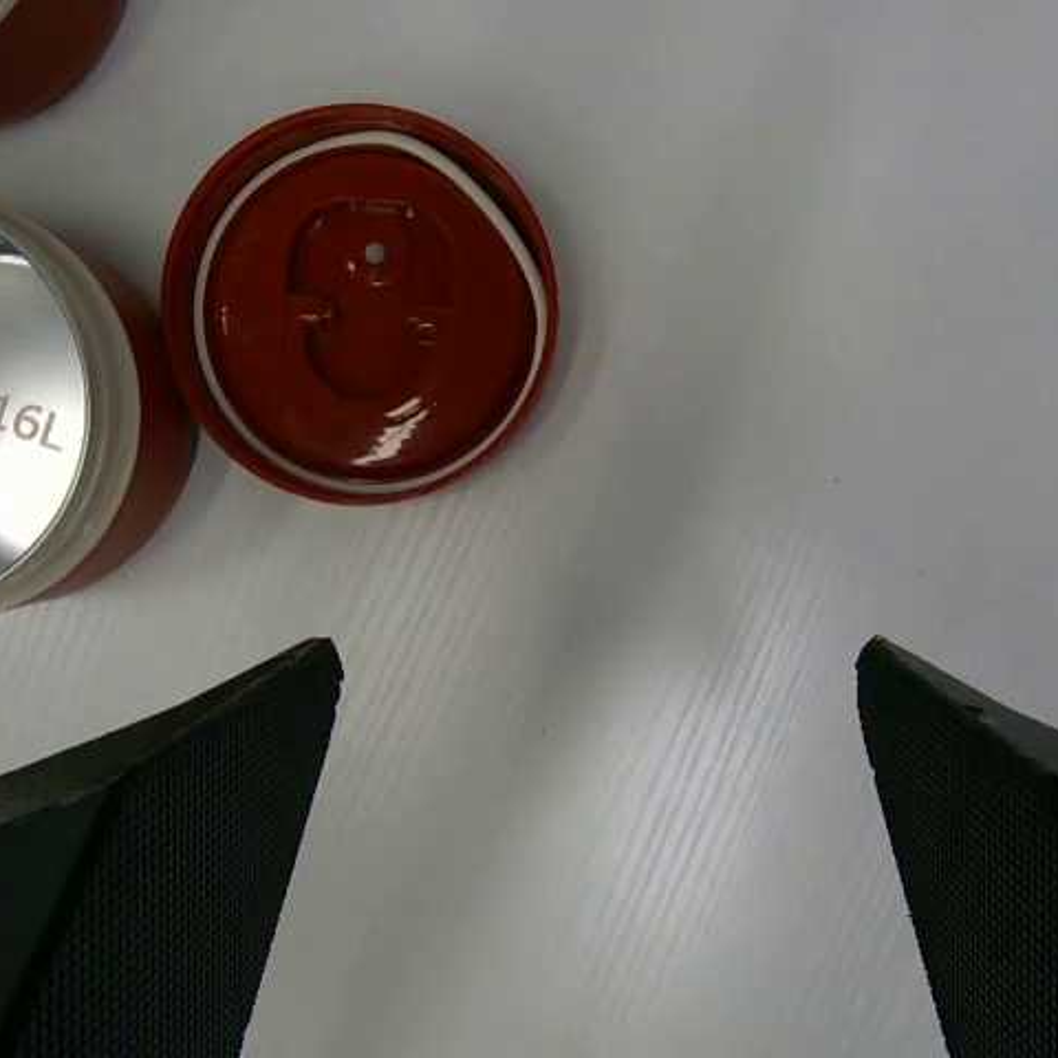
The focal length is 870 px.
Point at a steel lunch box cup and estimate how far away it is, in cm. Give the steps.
Location: (51, 435)
Edge pixels: (51, 236), (51, 596)
Apparent size = 596 - 236 = 360 px
Real size ~ 9.9 cm
Depth = focal length * real size / apparent size = 870 * 9.9 / 360 = 23.9 cm
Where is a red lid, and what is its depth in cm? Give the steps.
Location: (360, 296)
Edge pixels: (360, 104), (360, 503)
Apparent size = 503 - 104 = 399 px
Real size ~ 11.7 cm
Depth = focal length * real size / apparent size = 870 * 11.7 / 399 = 25.5 cm
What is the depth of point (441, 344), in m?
0.259
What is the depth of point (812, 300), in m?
0.271
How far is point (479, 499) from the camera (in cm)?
27.3
